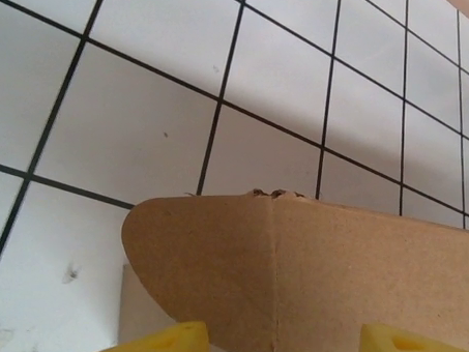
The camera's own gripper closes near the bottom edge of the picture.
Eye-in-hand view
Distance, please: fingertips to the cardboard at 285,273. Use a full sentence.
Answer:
The cardboard at 285,273 lies roughly 27 millimetres from the fingertips.
